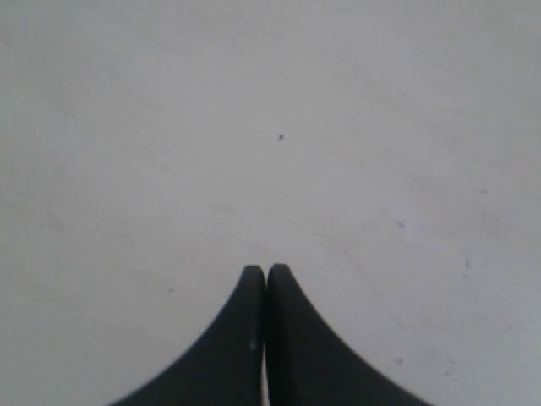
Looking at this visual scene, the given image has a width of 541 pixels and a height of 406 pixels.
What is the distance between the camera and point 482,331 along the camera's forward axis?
20.8 cm

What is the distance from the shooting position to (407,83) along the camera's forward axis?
0.660ft

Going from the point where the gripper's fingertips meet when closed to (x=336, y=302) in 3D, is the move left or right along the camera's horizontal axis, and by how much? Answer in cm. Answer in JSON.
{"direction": "right", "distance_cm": 3.4}

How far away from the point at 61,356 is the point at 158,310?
0.186 feet

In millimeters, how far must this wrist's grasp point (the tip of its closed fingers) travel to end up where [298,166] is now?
93

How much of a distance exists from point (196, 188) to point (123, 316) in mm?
75

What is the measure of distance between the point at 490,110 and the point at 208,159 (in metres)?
0.138

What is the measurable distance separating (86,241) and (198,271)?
57mm

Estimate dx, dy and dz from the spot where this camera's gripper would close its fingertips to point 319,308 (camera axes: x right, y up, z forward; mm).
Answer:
(26, -29, 88)

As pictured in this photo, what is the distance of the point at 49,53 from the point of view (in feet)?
0.655

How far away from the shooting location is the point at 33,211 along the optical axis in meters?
0.206

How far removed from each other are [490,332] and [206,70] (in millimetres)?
189

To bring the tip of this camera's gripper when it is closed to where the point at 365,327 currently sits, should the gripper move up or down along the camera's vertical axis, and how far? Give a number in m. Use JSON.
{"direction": "down", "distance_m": 0.039}

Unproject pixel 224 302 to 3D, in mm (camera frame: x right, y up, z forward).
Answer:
(-22, -58, 209)

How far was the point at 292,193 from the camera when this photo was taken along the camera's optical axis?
0.203 m

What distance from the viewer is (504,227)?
0.667 feet

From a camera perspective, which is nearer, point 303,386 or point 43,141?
point 303,386

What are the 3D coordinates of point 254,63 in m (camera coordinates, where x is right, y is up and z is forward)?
(-0.007, 0.059, 0.201)

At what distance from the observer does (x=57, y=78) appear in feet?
0.658

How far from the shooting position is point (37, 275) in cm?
20.9

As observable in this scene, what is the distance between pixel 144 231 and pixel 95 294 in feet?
0.134

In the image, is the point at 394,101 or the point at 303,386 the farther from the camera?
the point at 394,101

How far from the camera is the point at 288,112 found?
7.95 inches

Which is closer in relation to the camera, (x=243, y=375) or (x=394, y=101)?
(x=243, y=375)

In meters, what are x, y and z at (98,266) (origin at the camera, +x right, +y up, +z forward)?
(-0.085, -0.040, 0.208)
